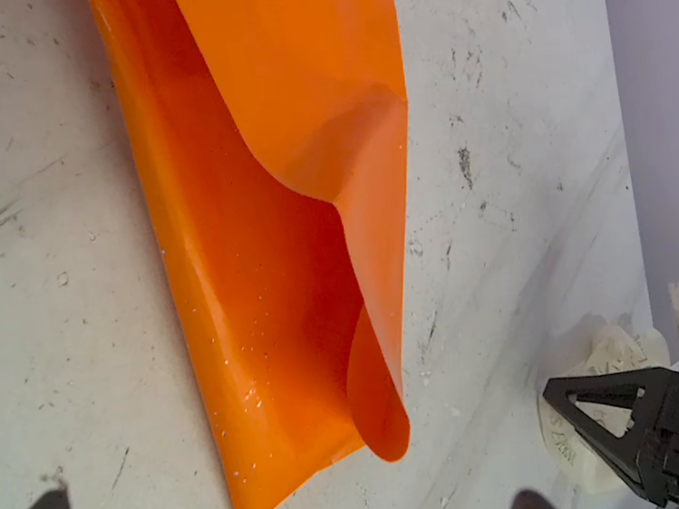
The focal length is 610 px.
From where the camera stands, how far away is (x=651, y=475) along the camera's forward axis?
38.8 centimetres

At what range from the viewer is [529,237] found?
484 mm

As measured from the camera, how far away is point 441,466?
375mm

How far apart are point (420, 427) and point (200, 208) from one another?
200mm

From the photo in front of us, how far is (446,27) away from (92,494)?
33.6cm

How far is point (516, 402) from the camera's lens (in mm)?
449

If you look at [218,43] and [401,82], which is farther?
[401,82]

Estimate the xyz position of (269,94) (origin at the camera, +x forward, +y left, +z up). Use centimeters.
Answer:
(19.5, 2.3, 4.9)

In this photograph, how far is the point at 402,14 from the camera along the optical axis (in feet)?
1.22

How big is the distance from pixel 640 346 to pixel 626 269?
8.9cm

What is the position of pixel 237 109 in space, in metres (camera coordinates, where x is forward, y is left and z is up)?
(0.175, 0.031, 0.041)

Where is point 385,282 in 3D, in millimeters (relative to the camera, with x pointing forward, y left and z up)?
(228, -16, -8)

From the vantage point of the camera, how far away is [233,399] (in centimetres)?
23.8

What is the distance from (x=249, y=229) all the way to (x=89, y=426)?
0.09m

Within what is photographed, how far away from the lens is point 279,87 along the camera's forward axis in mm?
202

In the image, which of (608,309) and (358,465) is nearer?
(358,465)

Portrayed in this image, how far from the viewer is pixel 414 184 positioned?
372 millimetres

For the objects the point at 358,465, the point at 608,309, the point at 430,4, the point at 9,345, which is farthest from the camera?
the point at 608,309

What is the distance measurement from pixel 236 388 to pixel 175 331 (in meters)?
0.03

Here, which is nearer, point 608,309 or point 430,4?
point 430,4

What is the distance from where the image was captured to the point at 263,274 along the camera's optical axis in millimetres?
244

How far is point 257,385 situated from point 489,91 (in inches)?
11.81

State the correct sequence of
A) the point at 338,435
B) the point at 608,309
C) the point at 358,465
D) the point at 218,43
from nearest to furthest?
the point at 218,43, the point at 338,435, the point at 358,465, the point at 608,309
